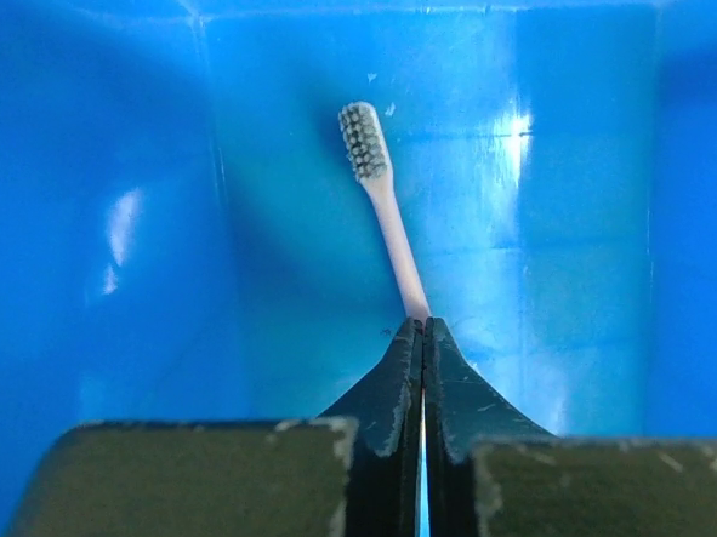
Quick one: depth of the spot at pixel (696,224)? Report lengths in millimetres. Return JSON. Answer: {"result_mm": 132}
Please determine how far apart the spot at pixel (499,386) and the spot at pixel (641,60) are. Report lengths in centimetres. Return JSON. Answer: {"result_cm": 10.7}
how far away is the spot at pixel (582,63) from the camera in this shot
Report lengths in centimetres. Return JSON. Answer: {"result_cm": 14.2}
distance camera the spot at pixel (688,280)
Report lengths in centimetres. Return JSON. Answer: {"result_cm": 13.8}
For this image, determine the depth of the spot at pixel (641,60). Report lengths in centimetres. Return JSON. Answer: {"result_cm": 14.1}
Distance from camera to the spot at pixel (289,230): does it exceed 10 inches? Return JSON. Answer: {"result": false}
